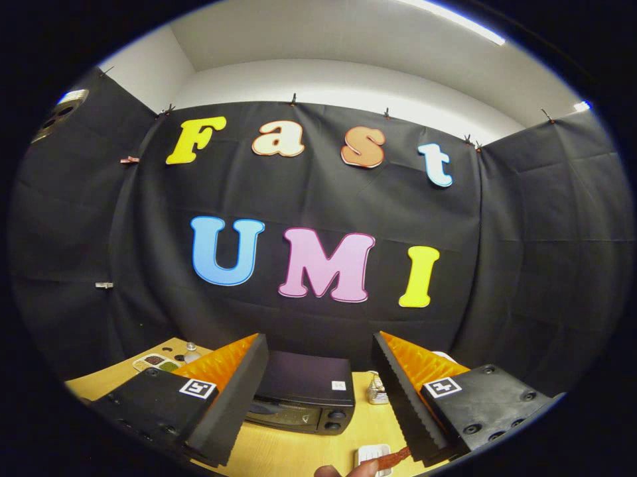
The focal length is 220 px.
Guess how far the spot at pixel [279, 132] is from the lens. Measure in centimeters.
I'd estimate 90.6 cm.
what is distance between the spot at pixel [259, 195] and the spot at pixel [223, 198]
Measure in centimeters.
I'd say 16.0 cm.
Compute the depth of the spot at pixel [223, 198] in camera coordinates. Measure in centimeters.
Depth: 84.1 cm.
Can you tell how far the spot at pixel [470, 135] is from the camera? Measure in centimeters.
Looks like 100.3 cm.
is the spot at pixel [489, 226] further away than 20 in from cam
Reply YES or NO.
YES
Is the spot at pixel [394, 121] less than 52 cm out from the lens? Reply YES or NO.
NO
